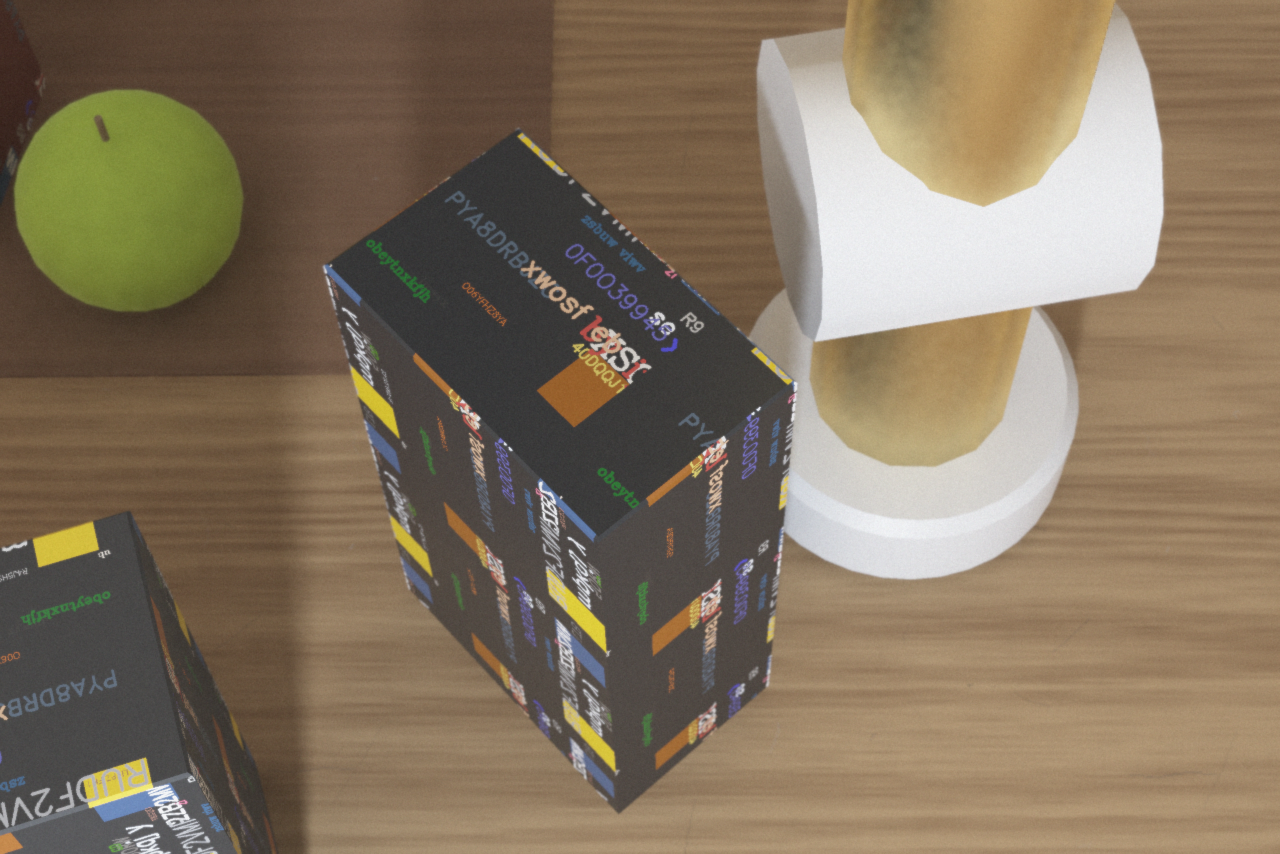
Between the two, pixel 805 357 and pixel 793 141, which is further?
pixel 805 357

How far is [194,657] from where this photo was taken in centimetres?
51.9

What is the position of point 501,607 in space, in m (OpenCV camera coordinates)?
(-0.037, 0.048, 0.556)

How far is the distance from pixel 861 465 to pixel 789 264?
0.290 feet

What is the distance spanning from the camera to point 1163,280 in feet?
2.259

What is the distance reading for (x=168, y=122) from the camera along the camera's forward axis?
0.649 metres

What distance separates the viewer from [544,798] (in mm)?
605

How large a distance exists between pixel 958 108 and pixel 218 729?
0.237 m

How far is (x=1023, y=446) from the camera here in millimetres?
619

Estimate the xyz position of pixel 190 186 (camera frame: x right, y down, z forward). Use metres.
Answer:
(-0.138, -0.074, 0.645)

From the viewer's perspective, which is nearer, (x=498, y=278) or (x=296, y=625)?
(x=498, y=278)

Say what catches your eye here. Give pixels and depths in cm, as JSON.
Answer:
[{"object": "box", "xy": [572, 460], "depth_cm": 45.8}]

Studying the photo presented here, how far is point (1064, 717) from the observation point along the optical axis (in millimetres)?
614

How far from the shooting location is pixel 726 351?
47.1 centimetres

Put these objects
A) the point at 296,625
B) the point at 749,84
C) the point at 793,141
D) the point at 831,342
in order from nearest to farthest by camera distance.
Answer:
the point at 793,141 → the point at 831,342 → the point at 296,625 → the point at 749,84

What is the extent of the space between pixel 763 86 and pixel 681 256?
0.155 m

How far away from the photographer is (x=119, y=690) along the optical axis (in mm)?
448

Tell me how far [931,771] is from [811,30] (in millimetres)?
277
